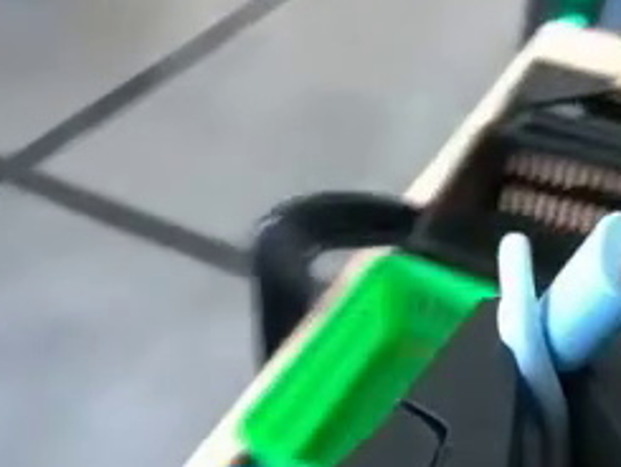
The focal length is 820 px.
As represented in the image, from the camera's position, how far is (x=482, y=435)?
6.8cm

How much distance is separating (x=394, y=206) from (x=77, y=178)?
1.760 meters

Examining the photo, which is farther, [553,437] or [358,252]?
[358,252]

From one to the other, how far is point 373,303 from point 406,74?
82.94 inches

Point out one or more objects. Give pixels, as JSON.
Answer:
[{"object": "pale USB cable", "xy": [586, 280]}]

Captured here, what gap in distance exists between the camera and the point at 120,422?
149.2 centimetres

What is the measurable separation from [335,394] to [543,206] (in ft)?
0.594

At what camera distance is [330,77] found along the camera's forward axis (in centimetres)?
239.2

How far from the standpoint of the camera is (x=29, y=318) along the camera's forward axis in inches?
67.03

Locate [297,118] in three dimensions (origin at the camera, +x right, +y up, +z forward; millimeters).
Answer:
(-25, 309, 2233)

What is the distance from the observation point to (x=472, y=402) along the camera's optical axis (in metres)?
0.075

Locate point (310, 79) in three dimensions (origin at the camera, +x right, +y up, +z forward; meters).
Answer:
(0.008, 0.440, 2.385)

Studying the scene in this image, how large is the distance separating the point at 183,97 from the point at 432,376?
7.579ft

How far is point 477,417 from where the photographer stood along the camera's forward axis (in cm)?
7.2

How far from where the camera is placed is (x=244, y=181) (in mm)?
2029

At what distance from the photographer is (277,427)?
0.310 metres

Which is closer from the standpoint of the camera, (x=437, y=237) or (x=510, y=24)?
(x=437, y=237)

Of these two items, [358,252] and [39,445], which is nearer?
[358,252]
